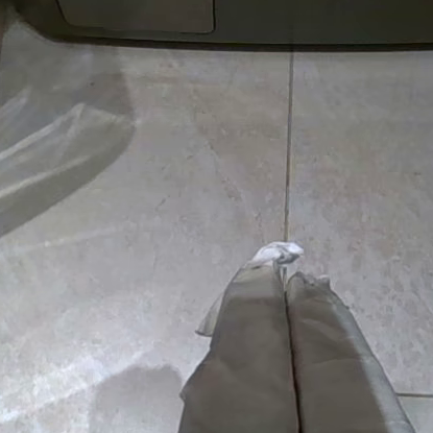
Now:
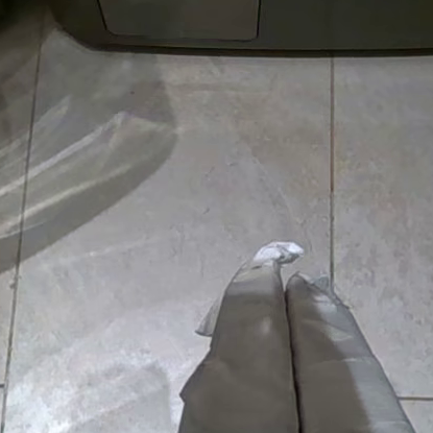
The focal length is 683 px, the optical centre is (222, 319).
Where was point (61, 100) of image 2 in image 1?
[21, 91]
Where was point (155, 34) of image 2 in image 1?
[114, 26]
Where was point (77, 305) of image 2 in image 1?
[31, 294]
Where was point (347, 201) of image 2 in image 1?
[303, 196]
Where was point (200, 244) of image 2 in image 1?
[155, 236]
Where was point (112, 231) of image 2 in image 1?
[67, 221]
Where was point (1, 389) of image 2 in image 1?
out of view
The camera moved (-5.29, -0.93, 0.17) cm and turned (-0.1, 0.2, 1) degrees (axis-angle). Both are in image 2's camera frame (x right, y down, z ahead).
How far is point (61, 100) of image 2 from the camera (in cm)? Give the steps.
Match in image 1: (21, 91)
Lens distortion: small
Without the rotation = (21, 91) rotated by (0.1, -0.2, -1) degrees = (14, 93)
Parallax in x = 14 - 61 = -47 px
Pixels from centre = 14 - 222 = -208 px
Depth = (focal length * move right - pixels from centre * move ahead) / parallax = (683 * (-5.29) - (-208) * 0.17) / (-47) = (-3613.07 - (-35.36)) / (-47) = -3577.71 / (-47) = 76.1 cm
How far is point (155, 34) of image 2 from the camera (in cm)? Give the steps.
Match in image 1: (114, 26)
Lens distortion: small
Without the rotation = (114, 26) rotated by (0.1, -0.2, -1) degrees = (106, 26)
Parallax in x = 106 - 155 = -49 px
Pixels from centre = 106 - 222 = -116 px
Depth = (focal length * move right - pixels from centre * move ahead) / parallax = (683 * (-5.29) - (-116) * 0.17) / (-49) = (-3613.07 - (-19.72)) / (-49) = -3593.35 / (-49) = 73.3 cm
